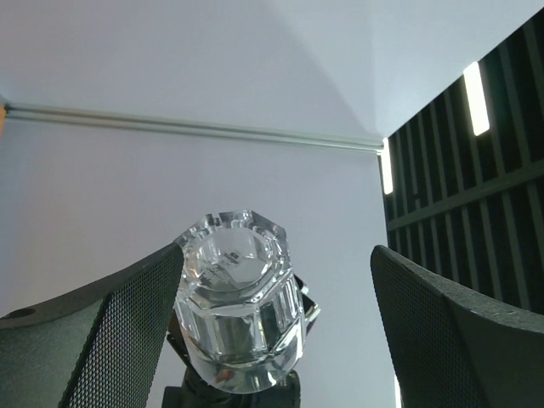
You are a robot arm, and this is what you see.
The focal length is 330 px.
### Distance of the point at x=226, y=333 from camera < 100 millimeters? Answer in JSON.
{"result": false}

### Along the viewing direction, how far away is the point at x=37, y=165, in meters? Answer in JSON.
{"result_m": 0.751}

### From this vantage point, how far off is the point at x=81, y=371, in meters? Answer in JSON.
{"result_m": 0.071}

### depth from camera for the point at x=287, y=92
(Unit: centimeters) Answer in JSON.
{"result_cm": 71.6}

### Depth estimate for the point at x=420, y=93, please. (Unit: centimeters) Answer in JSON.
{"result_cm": 72.5}

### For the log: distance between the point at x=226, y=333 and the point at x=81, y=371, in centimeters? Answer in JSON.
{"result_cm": 11.2}

